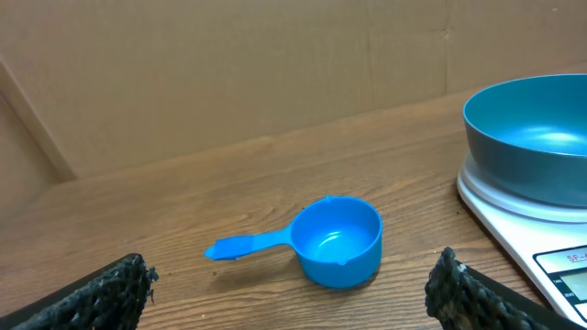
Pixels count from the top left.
The left/right gap between the gripper fingers and the small blue scoop located at (326, 242) measures 0.03 meters to the right.
The left/right gap between the gripper fingers and the bright blue bowl located at (537, 129) measures 0.27 meters to the right.
The left/right gap between the gripper fingers and the white scale located at (541, 239) measures 0.21 meters to the right.
Along the gripper's pointing direction, the small blue scoop located at (326, 242) lies ahead of the fingertips by 0.18 meters.
